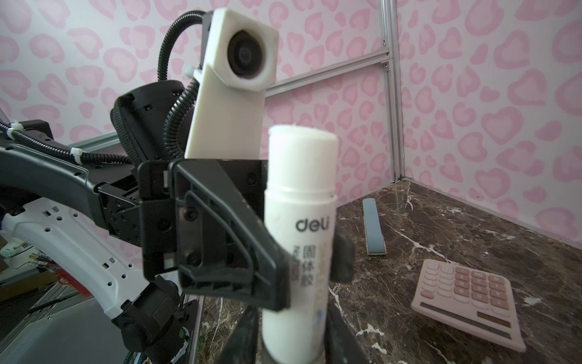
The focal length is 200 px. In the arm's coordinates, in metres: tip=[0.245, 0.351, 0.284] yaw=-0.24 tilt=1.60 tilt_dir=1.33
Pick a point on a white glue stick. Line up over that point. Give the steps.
White glue stick: pixel (300, 192)
Going straight down, the gripper lands at: (287, 299)
Gap right in the image ≈ 0.019 m
Gap up in the image ≈ -0.011 m (measured parallel to the ground, though from here the point appears above the landing spot)
Image right, in the arm's axes = (cos(yaw), sin(yaw)) = (cos(-0.24), sin(-0.24)) = (0.971, -0.238)
Image up, in the arm's axes = (-sin(yaw), cos(yaw)) = (0.238, 0.971)
Move = gap right × image right + gap up × image up = 0.019 × (0.971, -0.238) + (-0.011) × (0.238, 0.971) = (0.016, -0.015) m
New position = tip + move = (0.245, 0.351) + (0.016, -0.015) = (0.261, 0.336) m
Length of the move = √(0.016² + (-0.015)²) = 0.022 m
Lined up to begin with (within 0.02 m)? 0.022 ≥ 0.02, so no
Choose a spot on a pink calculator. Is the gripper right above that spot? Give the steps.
Pink calculator: pixel (465, 297)
Going straight down, the gripper lands at: (287, 299)
Gap right in the image ≈ 0.214 m
Gap up in the image ≈ 0.150 m
Image right, in the arm's axes = (cos(yaw), sin(yaw)) = (cos(-0.24), sin(-0.24)) = (0.971, -0.238)
Image up, in the arm's axes = (-sin(yaw), cos(yaw)) = (0.238, 0.971)
Move = gap right × image right + gap up × image up = 0.214 × (0.971, -0.238) + 0.150 × (0.238, 0.971) = (0.243, 0.095) m
New position = tip + move = (0.245, 0.351) + (0.243, 0.095) = (0.488, 0.446) m
Length of the move = √(0.243² + 0.095²) = 0.261 m
Lined up (within 0.02 m)? 0.261 ≥ 0.02, so no
